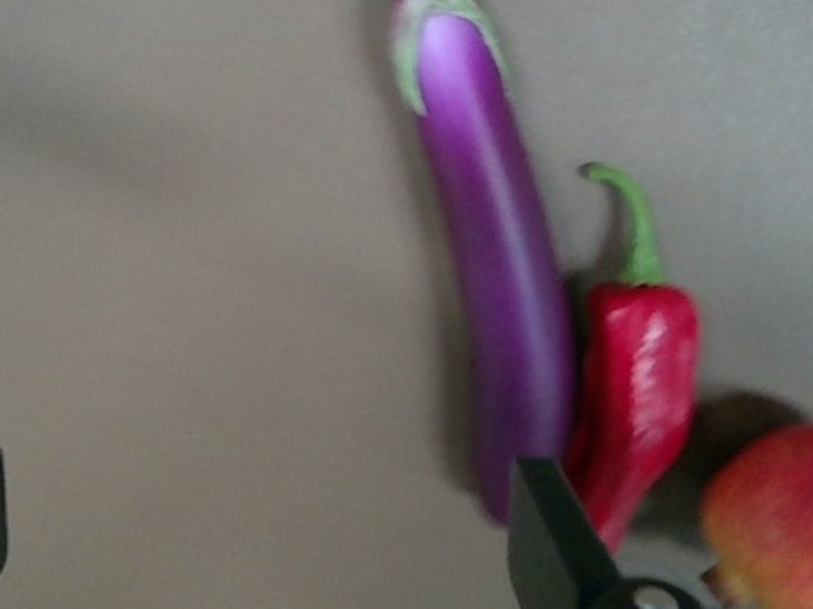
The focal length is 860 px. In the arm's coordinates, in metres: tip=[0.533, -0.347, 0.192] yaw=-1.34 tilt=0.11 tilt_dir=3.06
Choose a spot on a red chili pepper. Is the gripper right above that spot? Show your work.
Red chili pepper: at (643, 357)
Spot straight below the gripper: (304, 238)
Error right in the picture ≈ 0.130 m
Error up in the picture ≈ -0.040 m
Picture right, in the arm's axes = (cos(yaw), sin(yaw)) = (cos(-1.34), sin(-1.34)) = (0.229, -0.973)
Picture up, in the arm's axes = (-sin(yaw), cos(yaw)) = (0.973, 0.229)
Move = error right × picture right + error up × picture up = 0.130 × (0.229, -0.973) + (-0.040) × (0.973, 0.229) = (-0.009, -0.136) m
Goal = tip + move = (0.533, -0.347) + (-0.009, -0.136) = (0.524, -0.483) m
Length of the move = √((-0.009)² + (-0.136)²) = 0.136 m
Lined up (within 0.02 m)? 0.136 ≥ 0.02, so no
